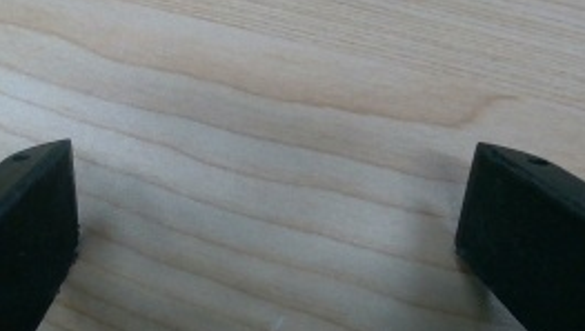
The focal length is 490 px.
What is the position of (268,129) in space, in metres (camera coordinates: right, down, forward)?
(-0.007, -0.010, 0.132)

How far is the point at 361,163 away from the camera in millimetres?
132

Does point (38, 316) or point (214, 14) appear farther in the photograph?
point (214, 14)

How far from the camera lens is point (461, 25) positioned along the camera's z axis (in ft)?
0.479

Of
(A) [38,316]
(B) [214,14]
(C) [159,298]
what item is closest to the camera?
(A) [38,316]

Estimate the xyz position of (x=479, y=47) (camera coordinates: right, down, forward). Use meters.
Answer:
(0.052, -0.033, 0.144)

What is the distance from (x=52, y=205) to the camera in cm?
8.1

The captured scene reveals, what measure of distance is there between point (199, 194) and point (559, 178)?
0.259 ft

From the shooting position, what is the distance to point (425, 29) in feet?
0.474

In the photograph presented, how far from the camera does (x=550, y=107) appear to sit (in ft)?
0.462

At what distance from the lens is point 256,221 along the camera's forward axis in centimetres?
12.6

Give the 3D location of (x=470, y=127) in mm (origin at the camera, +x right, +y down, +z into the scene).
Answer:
(47, -10, 137)

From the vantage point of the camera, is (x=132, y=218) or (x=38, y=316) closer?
(x=38, y=316)

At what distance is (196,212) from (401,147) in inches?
2.24

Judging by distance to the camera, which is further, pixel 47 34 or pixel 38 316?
pixel 47 34

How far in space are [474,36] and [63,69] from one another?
0.389ft

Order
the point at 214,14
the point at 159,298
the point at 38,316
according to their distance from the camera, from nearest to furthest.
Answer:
the point at 38,316 < the point at 159,298 < the point at 214,14

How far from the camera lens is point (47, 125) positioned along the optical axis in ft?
0.419

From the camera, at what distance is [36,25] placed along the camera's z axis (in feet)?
0.442

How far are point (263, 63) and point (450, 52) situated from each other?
0.053 m

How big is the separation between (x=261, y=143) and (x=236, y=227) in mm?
24

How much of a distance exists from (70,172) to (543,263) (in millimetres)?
83

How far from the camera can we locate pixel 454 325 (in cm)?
12.5
